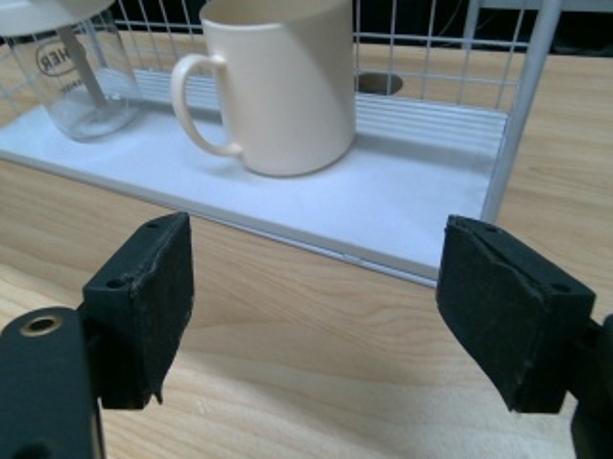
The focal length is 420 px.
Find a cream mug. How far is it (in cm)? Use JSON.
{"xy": [278, 62], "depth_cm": 20.6}
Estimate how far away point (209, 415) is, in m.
0.177
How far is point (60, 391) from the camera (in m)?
0.052
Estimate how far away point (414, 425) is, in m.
0.164
